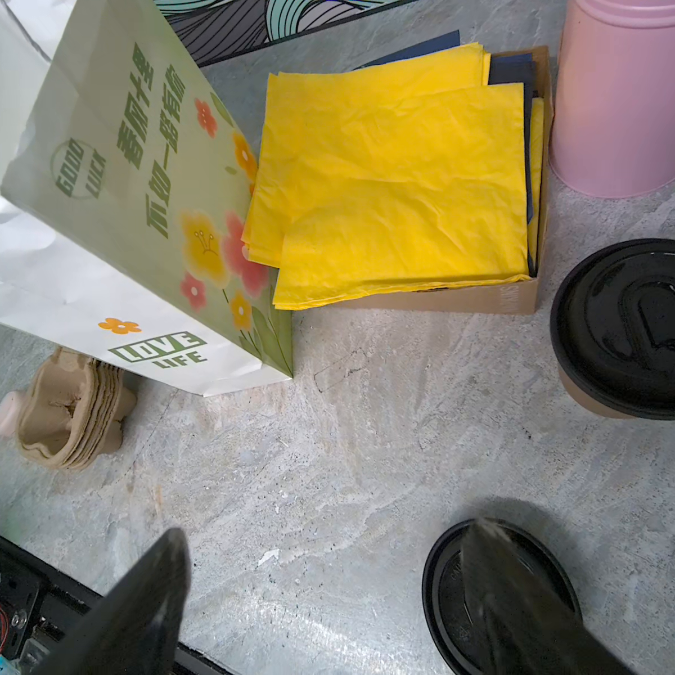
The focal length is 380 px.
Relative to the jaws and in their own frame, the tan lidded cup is 16.3 centimeters right, 0.8 centimeters up and 10.0 centimeters forward.
